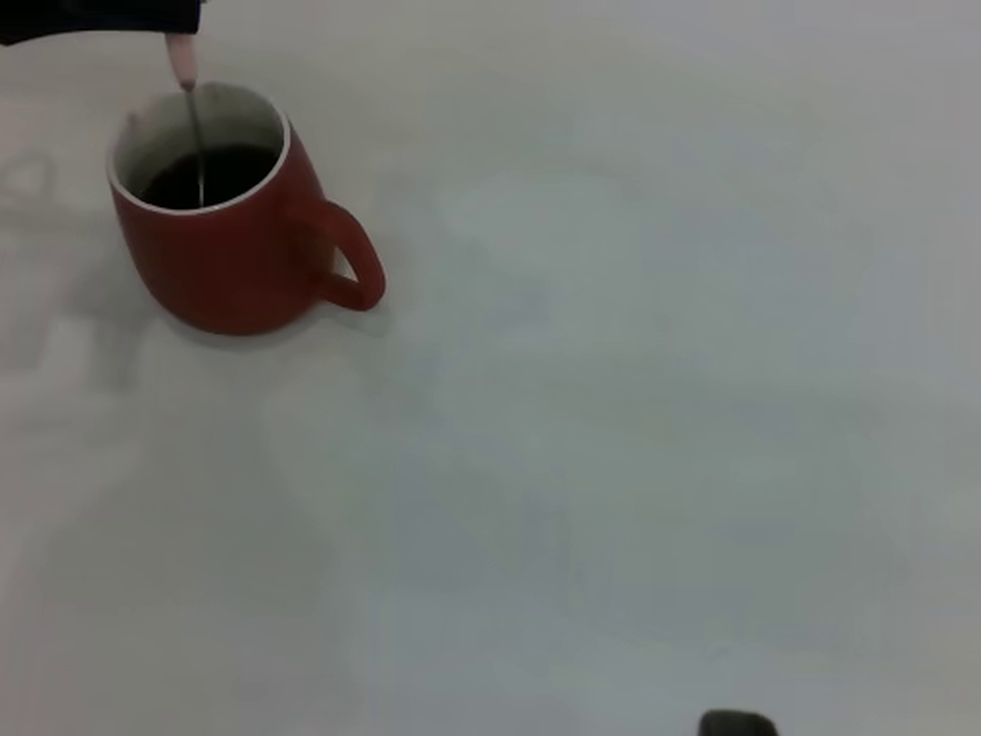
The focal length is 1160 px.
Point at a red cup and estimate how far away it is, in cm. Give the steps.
Location: (223, 250)
Opposite edges: (144, 283), (313, 170)
Apparent span = sqrt((313 - 144)^2 + (283 - 170)^2) = 203 px
Physical span ≈ 9.7 cm
Distance = focal length * physical span / apparent span = 1160 * 9.7 / 203 = 55.4 cm
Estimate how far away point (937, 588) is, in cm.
51.3
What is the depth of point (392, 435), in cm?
54.9
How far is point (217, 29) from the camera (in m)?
0.682
